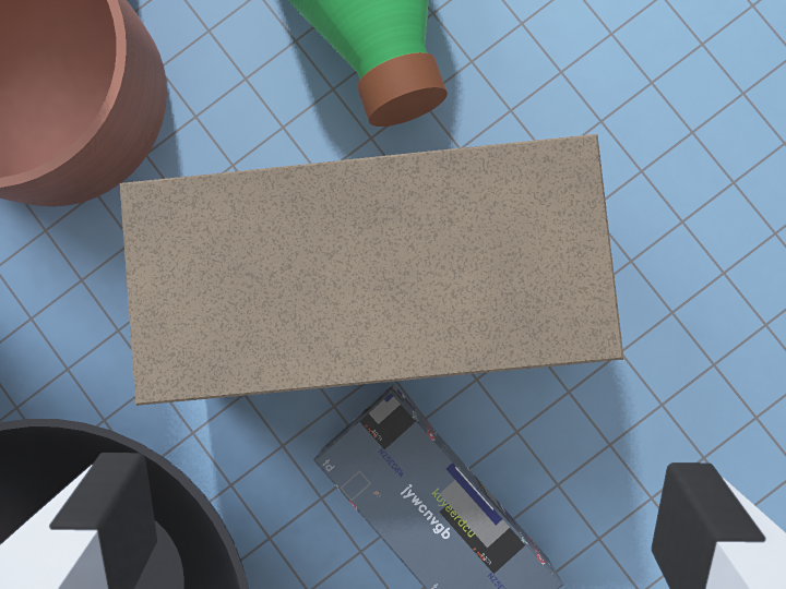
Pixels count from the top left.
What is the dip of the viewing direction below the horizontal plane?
86°.

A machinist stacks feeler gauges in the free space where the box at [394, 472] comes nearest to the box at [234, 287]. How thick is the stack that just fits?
5 mm.

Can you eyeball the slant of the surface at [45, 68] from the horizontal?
0°.

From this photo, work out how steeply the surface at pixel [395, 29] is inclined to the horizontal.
28°.

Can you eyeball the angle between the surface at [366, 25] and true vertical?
59°.

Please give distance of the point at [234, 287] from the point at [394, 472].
87 mm.

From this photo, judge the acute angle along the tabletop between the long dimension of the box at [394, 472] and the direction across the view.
48°.

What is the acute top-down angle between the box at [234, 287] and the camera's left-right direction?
6°.

